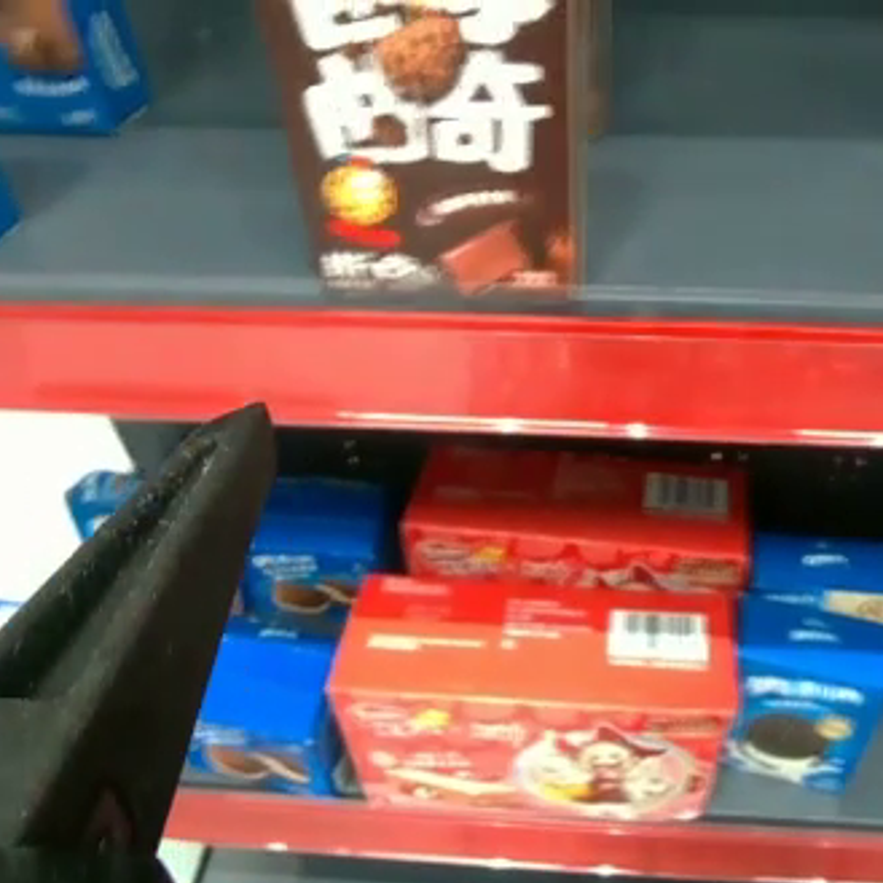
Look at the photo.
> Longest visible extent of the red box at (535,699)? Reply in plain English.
Maybe 227 mm.
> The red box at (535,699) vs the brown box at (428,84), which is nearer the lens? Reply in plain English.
The nearer one is the brown box.
